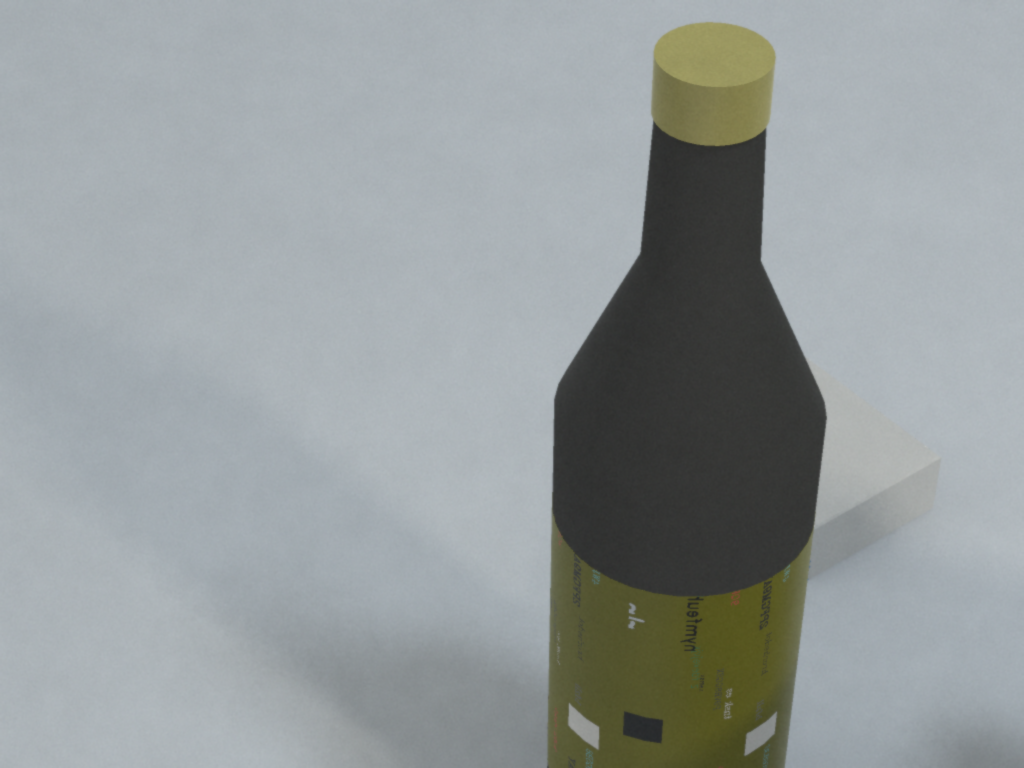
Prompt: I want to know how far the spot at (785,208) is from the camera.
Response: 102.2 centimeters

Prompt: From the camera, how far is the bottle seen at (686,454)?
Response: 59.8 centimeters

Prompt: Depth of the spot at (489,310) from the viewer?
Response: 96.5 centimeters

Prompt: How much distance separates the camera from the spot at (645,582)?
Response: 62.5 centimeters

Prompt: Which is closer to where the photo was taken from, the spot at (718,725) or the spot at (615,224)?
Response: the spot at (718,725)

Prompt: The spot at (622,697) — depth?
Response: 65.8 centimeters

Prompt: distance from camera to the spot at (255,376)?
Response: 93.1 centimeters

